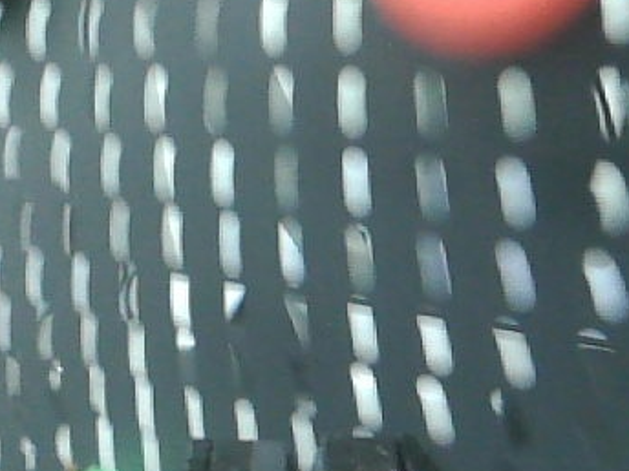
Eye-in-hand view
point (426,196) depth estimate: 6.9 inches
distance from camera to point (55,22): 8.0 inches
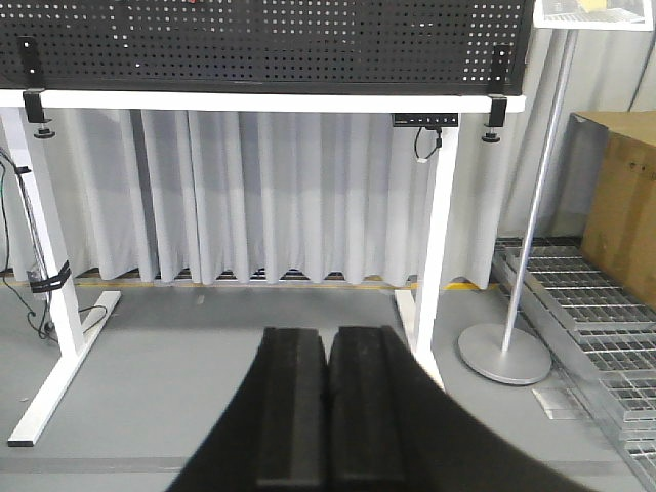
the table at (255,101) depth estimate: 38.7 inches
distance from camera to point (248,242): 75.1 inches
